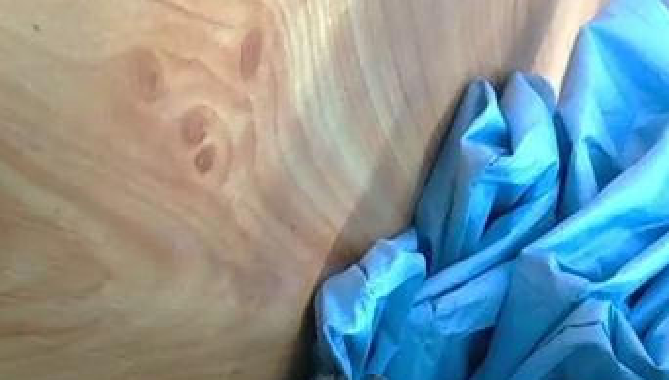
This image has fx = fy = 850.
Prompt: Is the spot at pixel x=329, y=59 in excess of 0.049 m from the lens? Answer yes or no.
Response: Yes

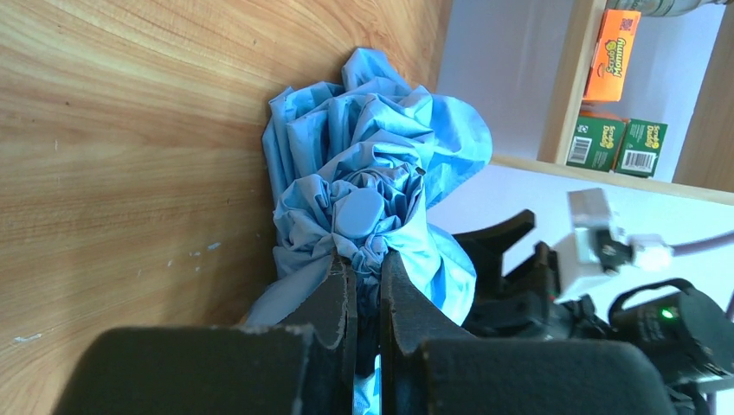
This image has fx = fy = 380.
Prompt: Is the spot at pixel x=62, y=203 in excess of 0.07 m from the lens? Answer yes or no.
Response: Yes

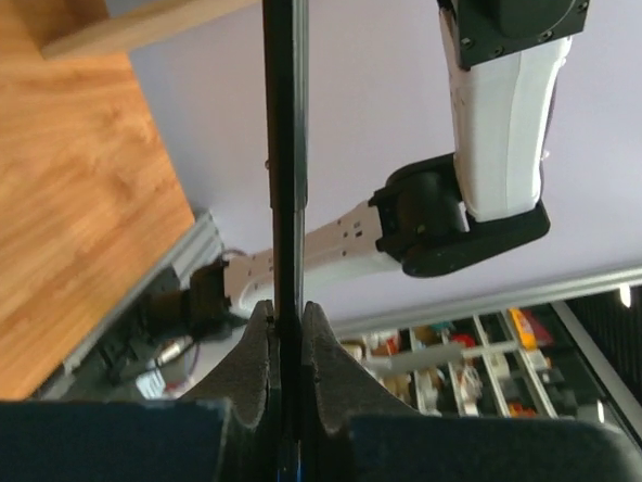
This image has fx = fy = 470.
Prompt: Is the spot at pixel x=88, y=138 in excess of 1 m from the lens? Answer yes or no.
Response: No

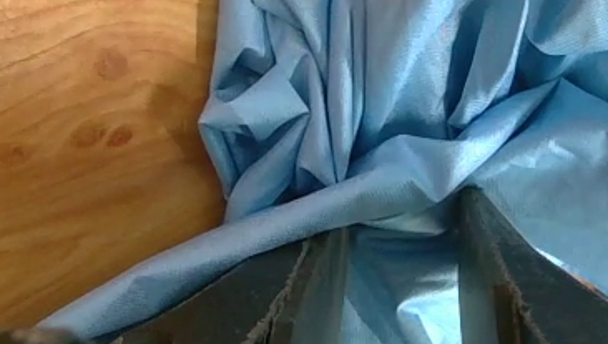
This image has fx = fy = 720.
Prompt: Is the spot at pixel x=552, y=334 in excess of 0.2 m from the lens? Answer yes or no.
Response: No

